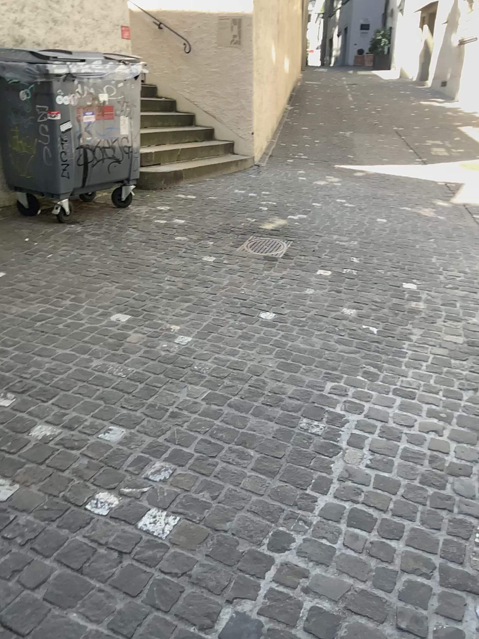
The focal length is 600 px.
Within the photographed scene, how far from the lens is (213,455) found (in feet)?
7.20

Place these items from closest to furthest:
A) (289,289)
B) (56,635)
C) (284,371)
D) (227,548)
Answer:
1. (56,635)
2. (227,548)
3. (284,371)
4. (289,289)

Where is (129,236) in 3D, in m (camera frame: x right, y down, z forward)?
(-0.88, -0.66, 4.78)

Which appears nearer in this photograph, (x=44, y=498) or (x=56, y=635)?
(x=56, y=635)

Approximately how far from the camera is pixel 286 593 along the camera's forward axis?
164 centimetres

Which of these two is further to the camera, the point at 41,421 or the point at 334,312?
the point at 334,312

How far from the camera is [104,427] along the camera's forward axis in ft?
7.58

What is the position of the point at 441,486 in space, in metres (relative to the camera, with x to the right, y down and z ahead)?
(0.71, 0.59, 2.10)

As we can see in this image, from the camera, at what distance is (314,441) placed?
2.32m

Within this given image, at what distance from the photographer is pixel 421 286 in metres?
4.12

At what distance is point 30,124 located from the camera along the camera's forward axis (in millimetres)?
4651

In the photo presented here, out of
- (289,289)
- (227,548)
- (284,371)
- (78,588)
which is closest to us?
(78,588)

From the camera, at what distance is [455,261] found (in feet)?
15.6

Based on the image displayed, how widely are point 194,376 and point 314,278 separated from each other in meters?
1.65

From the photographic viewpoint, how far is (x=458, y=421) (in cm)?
250

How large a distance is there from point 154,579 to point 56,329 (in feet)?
5.76

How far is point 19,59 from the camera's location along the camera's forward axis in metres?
4.50

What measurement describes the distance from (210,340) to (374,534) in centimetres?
145

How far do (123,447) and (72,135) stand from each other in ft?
11.2

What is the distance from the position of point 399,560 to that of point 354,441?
0.61 m

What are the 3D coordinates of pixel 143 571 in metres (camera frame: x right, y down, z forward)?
(-0.27, 0.71, 1.68)

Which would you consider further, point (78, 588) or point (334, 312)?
point (334, 312)

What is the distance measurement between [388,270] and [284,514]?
283cm
